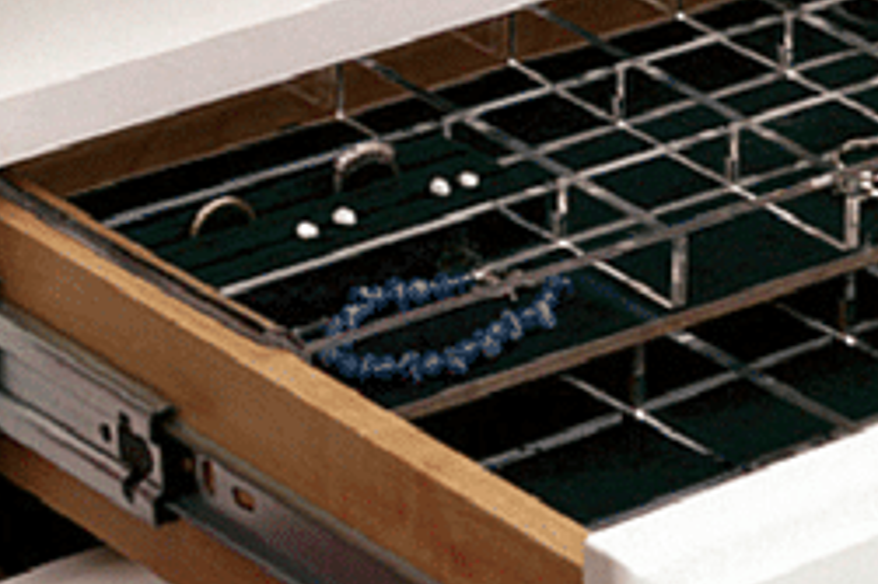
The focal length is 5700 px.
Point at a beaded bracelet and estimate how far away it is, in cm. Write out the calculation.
Position in the image: (445, 354)
Opposite edges: (320, 351), (557, 309)
Apparent span = √((557 − 320)² + (351 − 309)²) = 241 px
Real span ≈ 6.7 cm
Distance = focal length × real span ÷ apparent span = 5700 × 6.7 ÷ 241 = 158.5 cm
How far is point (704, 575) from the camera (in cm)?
138.5
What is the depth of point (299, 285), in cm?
161.1
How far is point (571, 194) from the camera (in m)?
1.675
